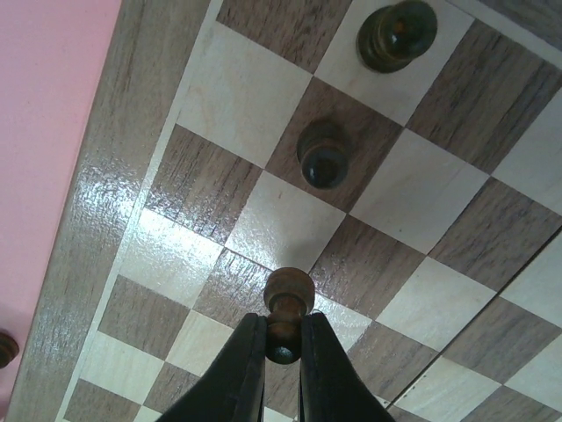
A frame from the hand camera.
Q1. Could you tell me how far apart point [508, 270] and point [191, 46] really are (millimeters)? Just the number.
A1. 119

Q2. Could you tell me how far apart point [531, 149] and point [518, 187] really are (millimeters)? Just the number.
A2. 12

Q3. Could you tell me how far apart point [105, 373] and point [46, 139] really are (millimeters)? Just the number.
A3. 100

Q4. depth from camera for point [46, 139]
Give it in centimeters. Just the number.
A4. 13.1

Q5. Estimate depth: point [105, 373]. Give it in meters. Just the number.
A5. 0.146

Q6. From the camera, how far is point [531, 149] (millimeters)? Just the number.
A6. 96

